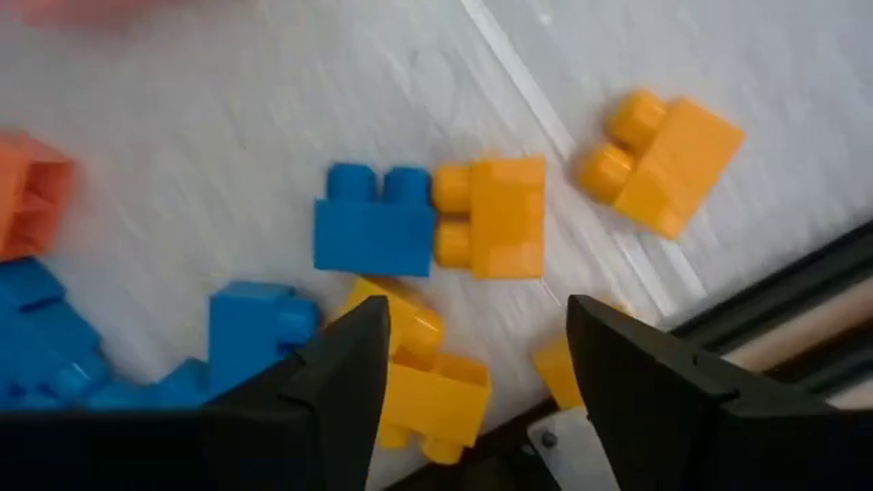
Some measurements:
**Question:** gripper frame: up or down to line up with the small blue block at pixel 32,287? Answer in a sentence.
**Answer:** To aim directly at the small blue block at pixel 32,287, the end effector must shift, in its own frame, down.

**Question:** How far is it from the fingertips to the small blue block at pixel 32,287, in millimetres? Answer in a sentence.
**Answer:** From the fingertips, the distance to the small blue block at pixel 32,287 comes to 300 mm.

